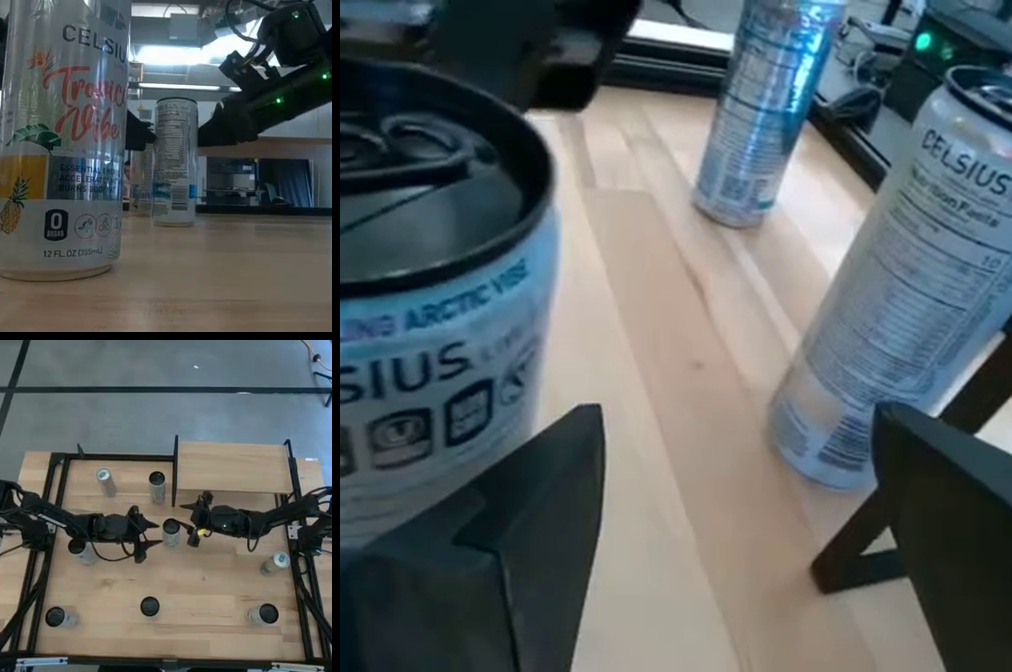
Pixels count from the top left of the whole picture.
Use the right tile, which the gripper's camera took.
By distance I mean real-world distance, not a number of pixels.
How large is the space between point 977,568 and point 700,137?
0.447 meters

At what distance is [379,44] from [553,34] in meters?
0.044

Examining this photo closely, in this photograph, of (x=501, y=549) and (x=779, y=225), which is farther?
(x=779, y=225)

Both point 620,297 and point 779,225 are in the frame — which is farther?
point 779,225

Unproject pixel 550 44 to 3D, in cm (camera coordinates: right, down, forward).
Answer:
(-3.4, -7.8, 16.1)

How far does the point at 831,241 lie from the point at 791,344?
121 millimetres

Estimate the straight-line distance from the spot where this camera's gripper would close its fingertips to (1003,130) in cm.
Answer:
12.0

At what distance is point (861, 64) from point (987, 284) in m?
3.772

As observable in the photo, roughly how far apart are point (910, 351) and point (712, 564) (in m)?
0.103

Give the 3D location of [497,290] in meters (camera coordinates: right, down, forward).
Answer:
(-0.023, -0.006, 0.077)

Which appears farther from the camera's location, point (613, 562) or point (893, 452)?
point (613, 562)

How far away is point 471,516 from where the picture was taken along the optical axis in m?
0.067

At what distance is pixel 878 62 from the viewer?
11.248 feet

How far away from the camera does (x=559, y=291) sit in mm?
305

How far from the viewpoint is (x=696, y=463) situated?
0.251m

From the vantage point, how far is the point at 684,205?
0.396m

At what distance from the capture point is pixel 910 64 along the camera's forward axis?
3190 millimetres

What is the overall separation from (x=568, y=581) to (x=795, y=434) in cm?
18.0

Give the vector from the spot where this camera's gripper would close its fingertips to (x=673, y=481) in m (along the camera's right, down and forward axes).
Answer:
(-0.010, 0.039, 0.132)

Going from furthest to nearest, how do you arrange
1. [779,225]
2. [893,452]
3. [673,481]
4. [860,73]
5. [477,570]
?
[860,73], [779,225], [673,481], [893,452], [477,570]

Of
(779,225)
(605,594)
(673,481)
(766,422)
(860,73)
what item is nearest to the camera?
(605,594)

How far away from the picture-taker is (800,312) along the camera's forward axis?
34.3 cm

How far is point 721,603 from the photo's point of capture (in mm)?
210

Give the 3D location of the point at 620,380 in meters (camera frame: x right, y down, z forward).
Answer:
(-0.025, 0.020, 0.274)

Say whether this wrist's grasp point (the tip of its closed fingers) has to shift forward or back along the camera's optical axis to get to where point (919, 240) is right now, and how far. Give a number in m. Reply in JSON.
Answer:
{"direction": "forward", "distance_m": 0.079}

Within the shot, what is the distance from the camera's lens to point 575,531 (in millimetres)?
85

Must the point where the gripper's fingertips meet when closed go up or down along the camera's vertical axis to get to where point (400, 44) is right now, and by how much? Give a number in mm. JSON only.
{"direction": "up", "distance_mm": 93}
